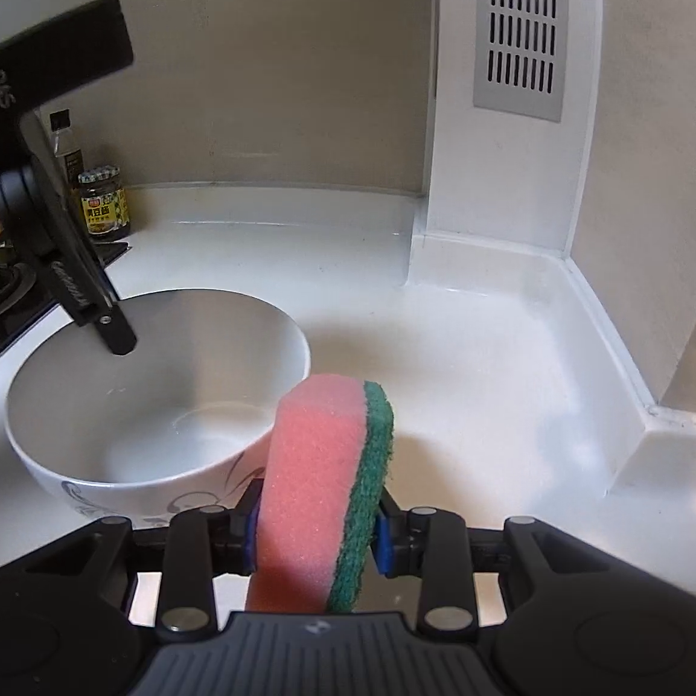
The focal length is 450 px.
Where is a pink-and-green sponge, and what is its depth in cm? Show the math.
Pixel: (331, 494)
Endpoints: (262, 487), (378, 507)
Size in the image = √((378 - 262)² + (507 - 487)²) = 118 px
Real size ≈ 2.7 cm
Depth = focal length × real size / size in the image = 450 × 2.7 / 118 = 10.3 cm
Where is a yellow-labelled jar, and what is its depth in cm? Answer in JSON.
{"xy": [106, 204], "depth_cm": 52.7}
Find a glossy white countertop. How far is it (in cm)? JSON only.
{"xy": [480, 379], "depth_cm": 31.8}
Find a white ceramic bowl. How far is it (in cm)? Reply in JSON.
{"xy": [162, 409], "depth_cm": 26.1}
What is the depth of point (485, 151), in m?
0.34
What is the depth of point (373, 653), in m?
0.05
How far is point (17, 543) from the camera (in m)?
0.20
